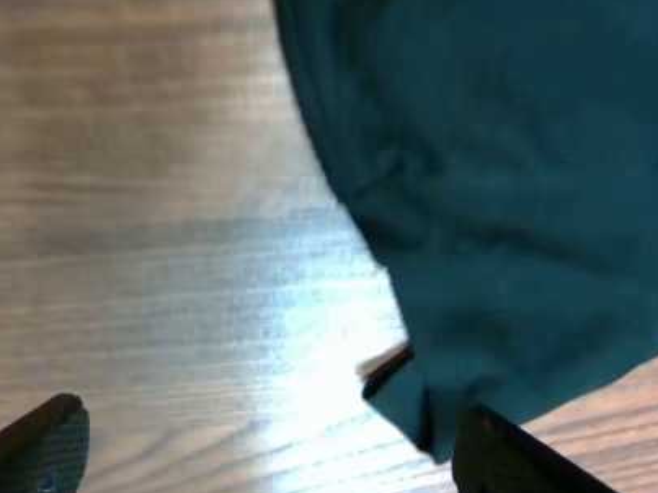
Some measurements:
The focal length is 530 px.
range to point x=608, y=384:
22.5 centimeters
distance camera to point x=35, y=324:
17.7 centimeters
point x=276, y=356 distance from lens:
19.7 centimeters
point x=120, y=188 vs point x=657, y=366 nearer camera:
point x=120, y=188
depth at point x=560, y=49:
15.7 centimeters
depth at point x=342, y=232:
17.6 centimeters
